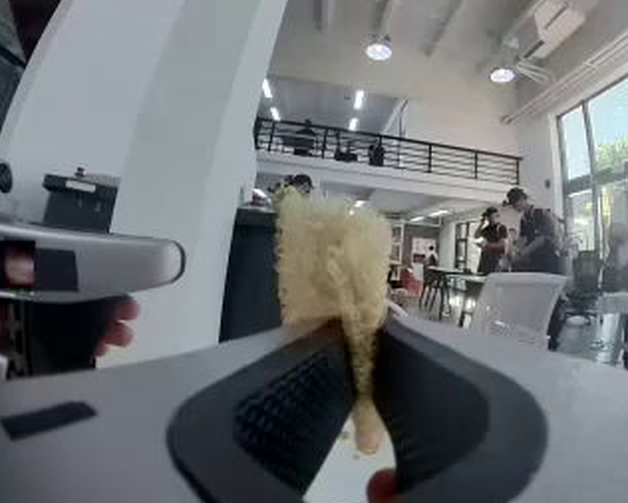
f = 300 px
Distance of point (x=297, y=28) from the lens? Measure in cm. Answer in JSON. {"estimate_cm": 535}
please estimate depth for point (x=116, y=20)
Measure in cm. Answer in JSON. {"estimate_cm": 101}
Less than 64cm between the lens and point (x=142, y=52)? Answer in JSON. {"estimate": false}
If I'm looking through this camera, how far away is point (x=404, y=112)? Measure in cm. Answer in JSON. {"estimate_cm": 584}
